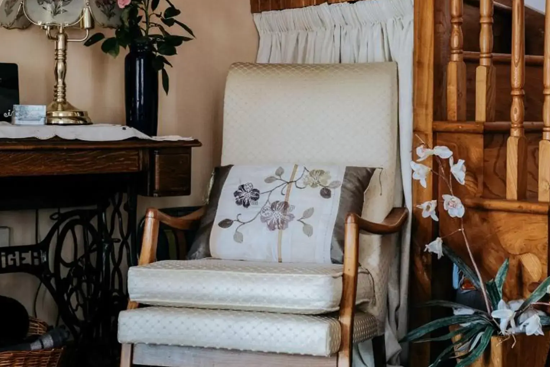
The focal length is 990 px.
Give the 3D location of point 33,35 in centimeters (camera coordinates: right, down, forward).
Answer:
(-77, -48, 322)

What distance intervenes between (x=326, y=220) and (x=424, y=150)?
0.34m

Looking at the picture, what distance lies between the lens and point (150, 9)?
3385 millimetres

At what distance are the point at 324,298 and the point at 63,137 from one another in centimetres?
90

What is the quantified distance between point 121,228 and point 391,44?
1063mm

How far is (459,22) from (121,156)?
1062mm

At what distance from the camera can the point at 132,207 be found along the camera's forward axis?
3051mm

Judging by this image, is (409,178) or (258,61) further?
(258,61)

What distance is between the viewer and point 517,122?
8.69 ft

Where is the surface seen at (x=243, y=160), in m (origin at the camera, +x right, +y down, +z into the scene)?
(-0.10, -0.07, 3.15)

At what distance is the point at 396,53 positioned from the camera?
9.97ft

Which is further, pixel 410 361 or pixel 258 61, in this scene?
pixel 258 61

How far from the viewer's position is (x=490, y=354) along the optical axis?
249cm

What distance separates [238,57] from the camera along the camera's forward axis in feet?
11.9

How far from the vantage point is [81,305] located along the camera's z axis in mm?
3306

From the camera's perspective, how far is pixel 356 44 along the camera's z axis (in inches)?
126

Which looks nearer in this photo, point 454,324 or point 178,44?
point 454,324

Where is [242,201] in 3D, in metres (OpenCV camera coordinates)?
(-0.09, 0.05, 2.85)

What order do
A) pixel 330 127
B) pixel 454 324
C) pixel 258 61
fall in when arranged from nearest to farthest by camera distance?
pixel 454 324 < pixel 330 127 < pixel 258 61

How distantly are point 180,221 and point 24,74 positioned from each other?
0.80 m

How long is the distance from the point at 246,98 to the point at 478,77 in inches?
30.3

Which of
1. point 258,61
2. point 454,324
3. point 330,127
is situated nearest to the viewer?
point 454,324

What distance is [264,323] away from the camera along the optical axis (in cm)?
239
